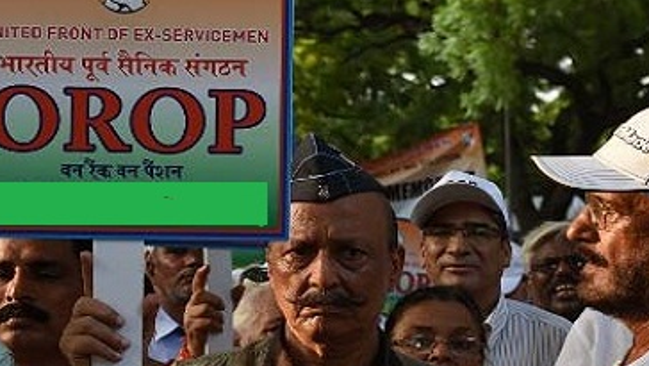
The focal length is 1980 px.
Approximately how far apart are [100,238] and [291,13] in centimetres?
60

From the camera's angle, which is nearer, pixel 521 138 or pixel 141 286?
pixel 141 286

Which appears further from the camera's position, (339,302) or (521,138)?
(521,138)

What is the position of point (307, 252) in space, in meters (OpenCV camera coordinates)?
(-0.04, 0.15, 4.29)

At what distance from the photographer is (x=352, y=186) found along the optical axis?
4354mm

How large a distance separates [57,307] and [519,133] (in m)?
26.4

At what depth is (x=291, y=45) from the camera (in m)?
4.03

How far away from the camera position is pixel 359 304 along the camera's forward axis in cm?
424

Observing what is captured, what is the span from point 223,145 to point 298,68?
23.9m

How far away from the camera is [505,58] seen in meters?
20.1

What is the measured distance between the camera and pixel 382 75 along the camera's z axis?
1160 inches

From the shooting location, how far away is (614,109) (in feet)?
97.8

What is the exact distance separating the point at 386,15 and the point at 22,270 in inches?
906

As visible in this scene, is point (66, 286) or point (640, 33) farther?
point (640, 33)

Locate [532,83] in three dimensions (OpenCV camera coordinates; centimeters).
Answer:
(308, -148, 2936)

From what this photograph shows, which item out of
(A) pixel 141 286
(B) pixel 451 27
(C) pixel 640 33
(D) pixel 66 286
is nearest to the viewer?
(A) pixel 141 286

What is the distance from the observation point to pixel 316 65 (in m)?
27.8

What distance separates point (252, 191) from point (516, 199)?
26354mm

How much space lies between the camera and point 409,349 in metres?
5.99

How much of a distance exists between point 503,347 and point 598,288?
2775mm

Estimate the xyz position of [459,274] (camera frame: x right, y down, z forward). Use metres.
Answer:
(0.48, 0.32, 6.98)

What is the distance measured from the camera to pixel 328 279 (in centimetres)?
423

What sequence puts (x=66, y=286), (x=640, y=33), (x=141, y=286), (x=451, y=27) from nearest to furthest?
(x=141, y=286)
(x=66, y=286)
(x=451, y=27)
(x=640, y=33)
